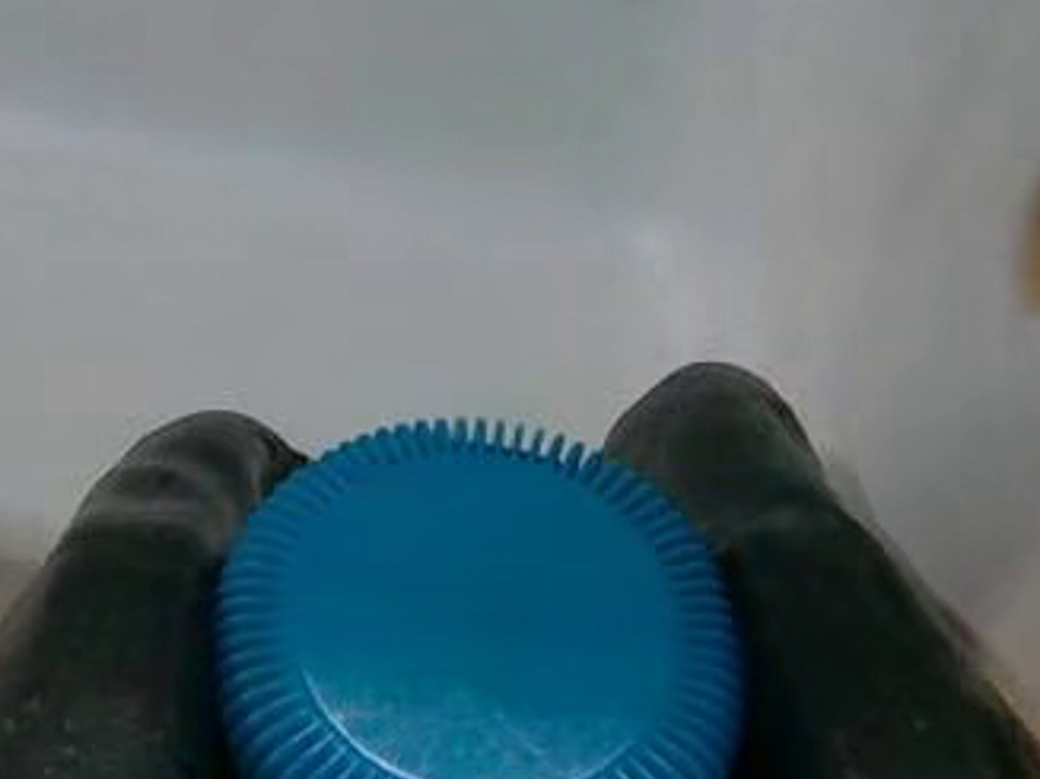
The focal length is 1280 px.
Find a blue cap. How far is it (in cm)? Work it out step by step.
Position in the image: (481, 653)
Edges: (225, 715), (739, 684)
Span in the image = √((739 − 225)² + (715 − 684)²) = 515 px
Actual span ≈ 2.7 cm
Depth = focal length × actual span / span in the image = 1280 × 2.7 / 515 = 6.7 cm
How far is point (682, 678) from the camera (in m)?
0.067
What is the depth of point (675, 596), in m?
0.070
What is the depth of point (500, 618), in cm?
6.9
